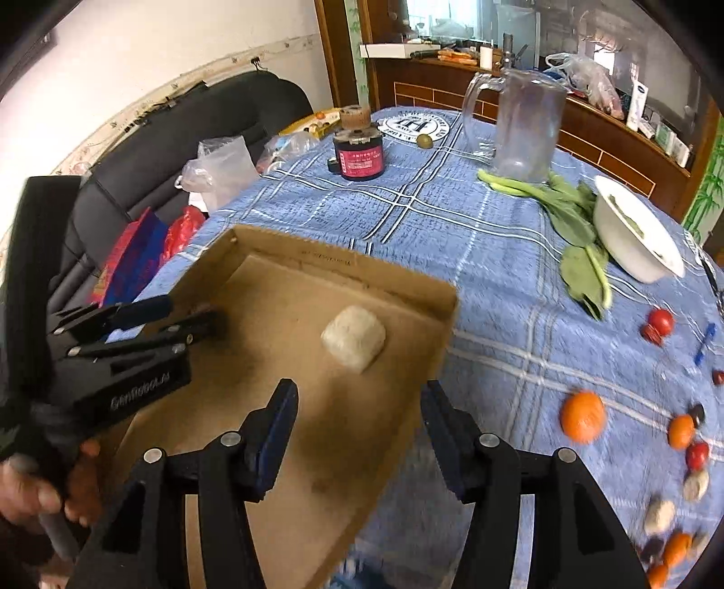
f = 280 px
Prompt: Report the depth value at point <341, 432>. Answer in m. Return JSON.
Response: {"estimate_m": 0.158}

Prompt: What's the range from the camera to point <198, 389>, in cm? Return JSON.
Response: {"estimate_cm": 18.1}

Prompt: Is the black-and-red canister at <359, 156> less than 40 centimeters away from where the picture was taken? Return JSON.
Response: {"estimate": true}

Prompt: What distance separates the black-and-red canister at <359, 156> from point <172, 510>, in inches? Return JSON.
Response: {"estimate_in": 12.9}

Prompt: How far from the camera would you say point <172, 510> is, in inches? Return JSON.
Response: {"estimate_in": 1.9}

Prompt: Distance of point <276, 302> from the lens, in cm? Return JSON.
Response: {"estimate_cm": 21.7}

